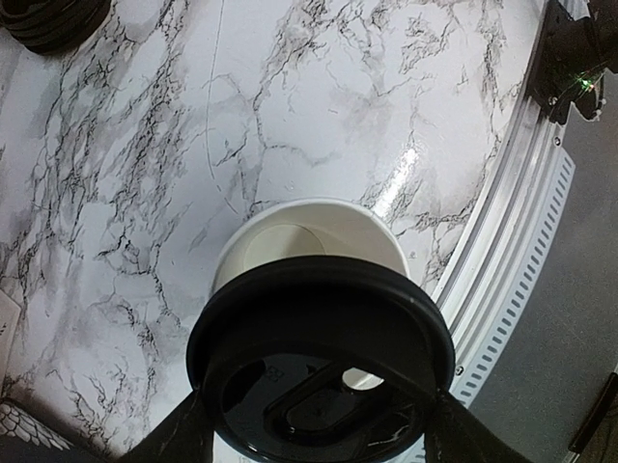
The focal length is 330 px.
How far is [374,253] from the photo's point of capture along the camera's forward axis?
0.223 m

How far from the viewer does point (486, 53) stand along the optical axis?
0.261 metres

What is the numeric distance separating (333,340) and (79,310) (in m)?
0.230

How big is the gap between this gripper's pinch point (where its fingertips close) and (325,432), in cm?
1.1

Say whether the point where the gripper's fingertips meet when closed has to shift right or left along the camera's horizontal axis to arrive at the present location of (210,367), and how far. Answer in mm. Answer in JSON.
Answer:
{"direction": "left", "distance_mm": 30}

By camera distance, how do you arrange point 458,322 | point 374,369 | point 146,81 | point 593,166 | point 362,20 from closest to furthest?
point 374,369, point 146,81, point 362,20, point 458,322, point 593,166

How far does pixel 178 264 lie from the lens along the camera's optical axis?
21.9 cm

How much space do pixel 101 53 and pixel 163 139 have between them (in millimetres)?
97

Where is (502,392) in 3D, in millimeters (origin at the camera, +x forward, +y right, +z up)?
(304, 216, -177)

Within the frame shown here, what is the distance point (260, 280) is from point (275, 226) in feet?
0.422

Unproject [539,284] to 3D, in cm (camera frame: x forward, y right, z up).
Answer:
(30.1, 24.9, -5.1)

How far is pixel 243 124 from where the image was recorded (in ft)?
0.725

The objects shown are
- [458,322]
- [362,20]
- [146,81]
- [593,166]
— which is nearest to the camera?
[146,81]

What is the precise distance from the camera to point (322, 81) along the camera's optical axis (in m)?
0.230

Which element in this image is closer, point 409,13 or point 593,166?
point 409,13

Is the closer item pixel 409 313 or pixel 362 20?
pixel 409 313

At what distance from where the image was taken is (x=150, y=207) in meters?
0.212

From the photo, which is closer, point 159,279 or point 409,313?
point 409,313

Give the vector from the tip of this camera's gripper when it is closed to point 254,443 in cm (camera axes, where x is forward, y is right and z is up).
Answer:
(0.0, -2.1, -1.6)

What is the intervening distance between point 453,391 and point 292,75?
0.324 metres

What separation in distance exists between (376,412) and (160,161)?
0.681 ft

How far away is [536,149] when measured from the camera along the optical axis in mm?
285

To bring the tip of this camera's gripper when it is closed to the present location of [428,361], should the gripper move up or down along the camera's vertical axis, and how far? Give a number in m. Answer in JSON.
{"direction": "up", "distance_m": 0.018}

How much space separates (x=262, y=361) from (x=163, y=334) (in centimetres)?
17.5

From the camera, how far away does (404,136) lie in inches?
9.76

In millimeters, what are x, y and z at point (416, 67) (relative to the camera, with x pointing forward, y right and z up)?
(246, 88, 148)

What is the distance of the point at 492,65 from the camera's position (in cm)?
26.4
